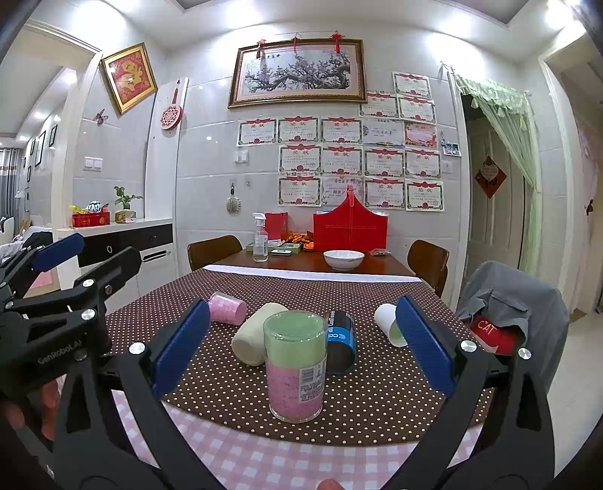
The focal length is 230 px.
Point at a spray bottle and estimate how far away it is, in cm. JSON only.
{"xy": [260, 238], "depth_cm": 103.7}
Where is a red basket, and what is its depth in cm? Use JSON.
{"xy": [350, 226], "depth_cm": 125.6}
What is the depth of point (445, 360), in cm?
6.5
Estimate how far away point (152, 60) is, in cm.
131.7
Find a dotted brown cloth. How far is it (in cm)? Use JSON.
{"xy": [376, 396], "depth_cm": 25.2}
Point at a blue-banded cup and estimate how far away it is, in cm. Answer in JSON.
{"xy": [340, 341], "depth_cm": 30.6}
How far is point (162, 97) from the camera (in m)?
1.508
